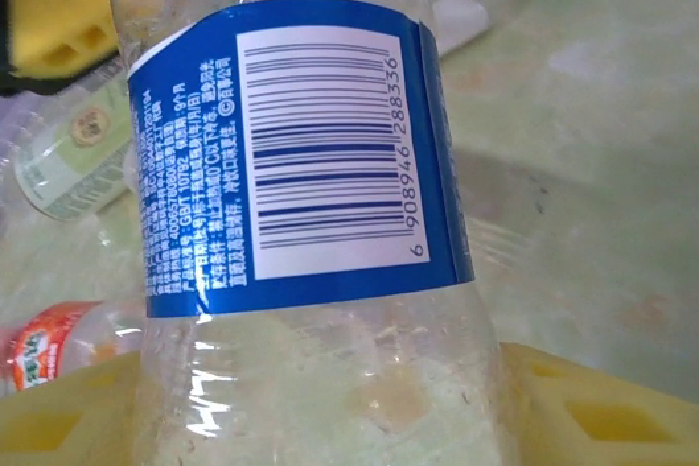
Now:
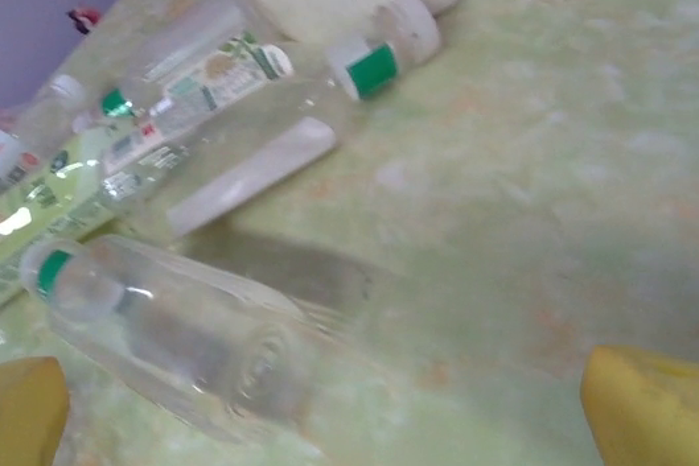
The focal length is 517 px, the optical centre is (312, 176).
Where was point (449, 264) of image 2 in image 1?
[664, 173]
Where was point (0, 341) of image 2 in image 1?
[106, 241]
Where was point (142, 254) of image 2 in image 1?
hidden
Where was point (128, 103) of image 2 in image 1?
out of view
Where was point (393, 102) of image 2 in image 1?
out of view
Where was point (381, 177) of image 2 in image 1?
[555, 63]
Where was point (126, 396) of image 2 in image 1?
hidden
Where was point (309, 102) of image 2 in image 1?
out of view
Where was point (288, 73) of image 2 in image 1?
out of view
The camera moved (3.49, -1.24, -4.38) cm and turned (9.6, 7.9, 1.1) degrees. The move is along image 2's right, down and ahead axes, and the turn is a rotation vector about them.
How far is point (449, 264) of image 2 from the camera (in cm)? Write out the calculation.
In image 1: (664, 173)
Lens distortion: small
Without the rotation = (664, 173) rotated by (-9.6, -7.9, -1.1) degrees = (572, 252)
Disparity in x = 572 − 449 = 123 px
Pixels from centre = 572 − 312 = 260 px
Depth = (focal length × move right − pixels from centre × move ahead) ÷ disparity = (517 × 3.49 − 260 × (-4.38)) ÷ 123 = (1804.33 − (-1138.8)) ÷ 123 = 2943.13 ÷ 123 = 23.9 cm
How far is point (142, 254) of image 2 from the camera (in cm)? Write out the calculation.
In image 1: hidden, so can't triangulate
Depth by eye ≈ 25.9 cm
